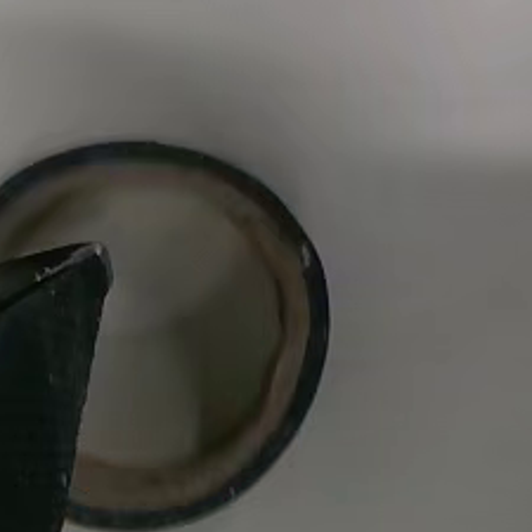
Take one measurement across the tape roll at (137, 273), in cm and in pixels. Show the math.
Real size ≈ 4.4 cm
Edge pixels: (75, 149), (245, 489)
Size in pixels = √((245 − 75)² + (489 − 149)²) = 380 px
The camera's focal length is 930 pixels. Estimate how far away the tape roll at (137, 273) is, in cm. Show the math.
Depth = focal length × real size / size in pixels = 930 × 4.4 / 380 = 10.8 cm
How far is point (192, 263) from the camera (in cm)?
10.8
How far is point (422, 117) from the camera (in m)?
0.115
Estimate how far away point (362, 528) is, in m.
0.106
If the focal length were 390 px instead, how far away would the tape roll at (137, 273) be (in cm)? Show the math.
Depth = focal length × real size / size in pixels = 390 × 4.4 / 380 = 4.5 cm
